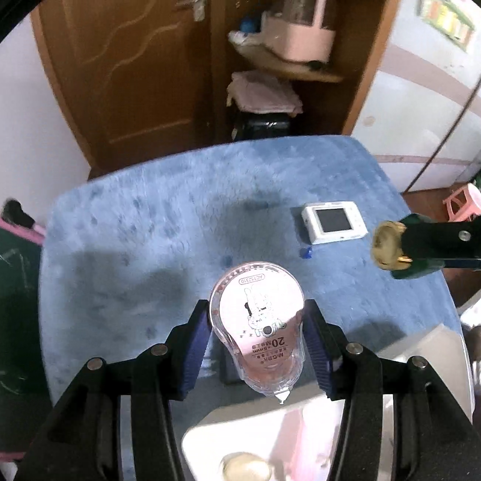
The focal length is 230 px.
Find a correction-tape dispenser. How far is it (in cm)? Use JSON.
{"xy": [258, 326], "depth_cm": 10.0}
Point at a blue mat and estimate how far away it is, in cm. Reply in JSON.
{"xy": [136, 259], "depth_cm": 27.5}
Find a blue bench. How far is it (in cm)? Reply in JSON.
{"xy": [136, 237], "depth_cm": 28.9}
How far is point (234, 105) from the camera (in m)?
1.02
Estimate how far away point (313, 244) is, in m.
0.30
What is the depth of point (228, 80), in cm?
92.5
